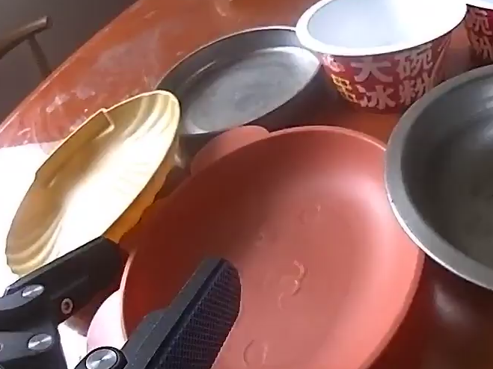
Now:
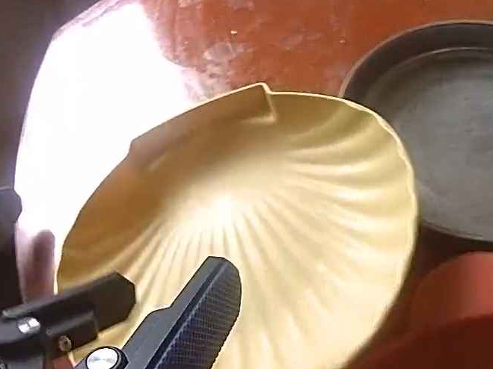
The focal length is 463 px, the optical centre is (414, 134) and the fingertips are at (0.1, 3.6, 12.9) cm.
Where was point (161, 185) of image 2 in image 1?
[59, 194]
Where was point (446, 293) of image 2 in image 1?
[207, 154]
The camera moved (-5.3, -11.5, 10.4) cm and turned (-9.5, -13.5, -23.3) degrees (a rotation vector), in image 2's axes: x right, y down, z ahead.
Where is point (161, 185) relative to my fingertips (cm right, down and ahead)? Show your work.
Same point in image 1: (59, 194)
Lens distortion: too large to triangulate
Depth ≈ 18.9 cm
Right of the camera ≈ -11.6 cm
Down from the camera ≈ 2.3 cm
From the fingertips = (right, down, depth) - fingertips = (-11.6, 2.3, 18.9) - (0.1, 3.6, 12.9) = (-11.7, -1.3, 6.0) cm
Between the fingers? no
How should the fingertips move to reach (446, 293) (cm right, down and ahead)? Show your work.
Same point in image 1: (207, 154)
Lens distortion: large, but it has little effect on this depth
Corrected for the turn = (207, 154) rotated by (9.5, 13.5, 23.3) degrees = (346, 22)
Shift in y = 22 - 293 = -271 px
Pixels from centre = 22 - 134 = -112 px
Depth = (focal length · move down - pixels from centre · move ahead) / shift = (463 · (-11.5) - (-112) · 10.4) / (-271) = (-5324.5 - (-1164.8)) / (-271) = -4159.7 / (-271) = 15.3 cm
Right of the camera ≈ 1.1 cm
Down from the camera ≈ 5.5 cm
From the fingertips = (right, down, depth) - fingertips = (1.1, 5.5, 15.3) - (0.1, 3.6, 12.9) = (1.0, 1.9, 2.4) cm
Between the fingers? no
